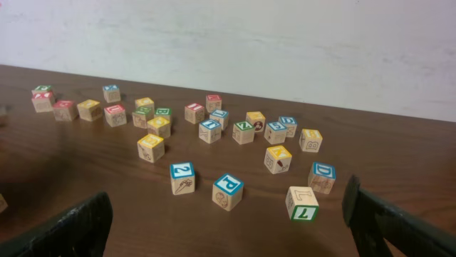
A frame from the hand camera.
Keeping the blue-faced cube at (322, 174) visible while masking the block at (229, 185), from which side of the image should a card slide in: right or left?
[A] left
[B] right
A
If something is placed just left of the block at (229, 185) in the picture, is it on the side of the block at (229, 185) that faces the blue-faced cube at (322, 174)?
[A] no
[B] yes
A
